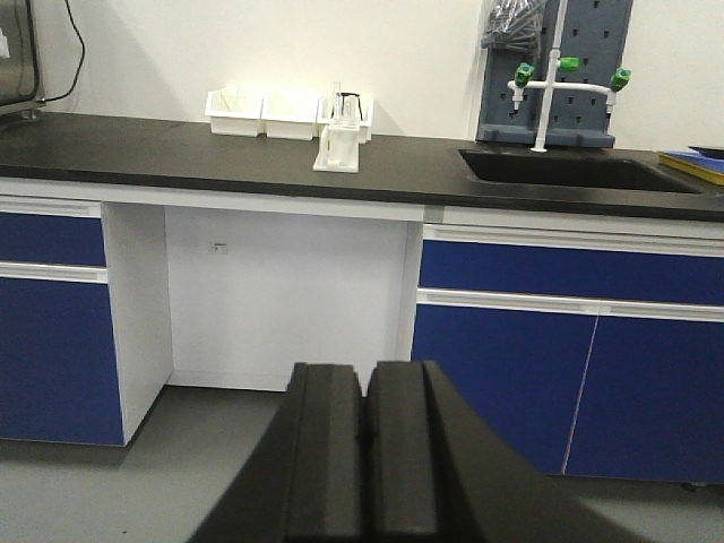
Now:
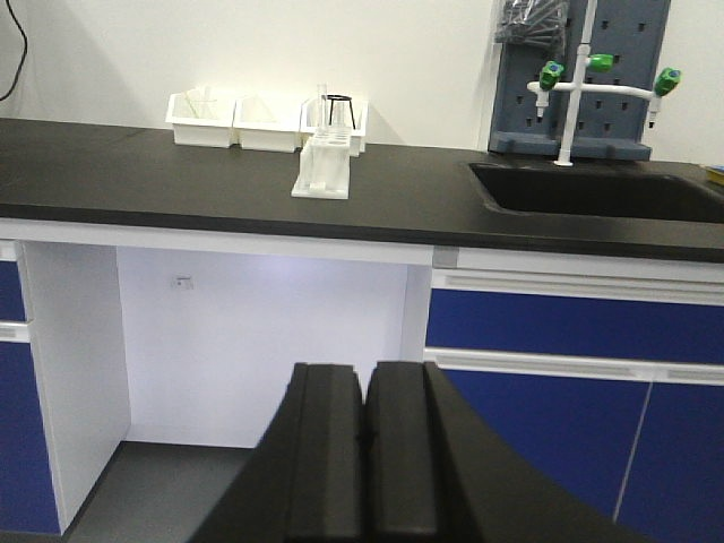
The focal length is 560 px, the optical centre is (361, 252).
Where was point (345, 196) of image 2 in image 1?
[355, 170]
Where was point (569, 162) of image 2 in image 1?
[544, 148]
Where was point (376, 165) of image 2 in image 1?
[380, 150]
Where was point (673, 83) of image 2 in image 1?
[625, 80]
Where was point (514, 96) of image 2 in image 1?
[498, 94]
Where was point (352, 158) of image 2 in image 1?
[360, 145]
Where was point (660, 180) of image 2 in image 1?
[619, 163]
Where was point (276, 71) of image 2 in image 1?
[295, 73]
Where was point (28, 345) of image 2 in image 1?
[106, 286]
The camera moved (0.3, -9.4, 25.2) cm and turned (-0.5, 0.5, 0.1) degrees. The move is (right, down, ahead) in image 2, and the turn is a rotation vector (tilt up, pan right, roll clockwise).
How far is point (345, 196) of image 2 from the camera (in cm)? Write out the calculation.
Same point in image 1: (355, 170)
Lens distortion: small
Corrected for the turn = (355, 170) rotated by (0.5, -0.5, -0.1) degrees = (350, 165)
Disparity in y = 165 - 196 = -31 px
Pixels from centre = 165 - 252 = -87 px
Depth = (focal length · move down - pixels from centre · move ahead) / disparity = (560 · (-9.4) - (-87) · 25.2) / (-31) = (-5264 - (-2192.4)) / (-31) = -3071.6 / (-31) = 99.1 cm
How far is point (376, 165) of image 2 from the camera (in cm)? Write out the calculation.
Same point in image 1: (380, 150)
Lens distortion: small
Corrected for the turn = (380, 150) rotated by (0.5, -0.5, -0.1) degrees = (375, 145)
Disparity in y = 145 - 165 = -20 px
Pixels from centre = 145 - 252 = -107 px
Depth = (focal length · move down - pixels from centre · move ahead) / disparity = (560 · (-9.4) - (-107) · 25.2) / (-20) = (-5264 - (-2696.4)) / (-20) = -2567.6 / (-20) = 128.4 cm
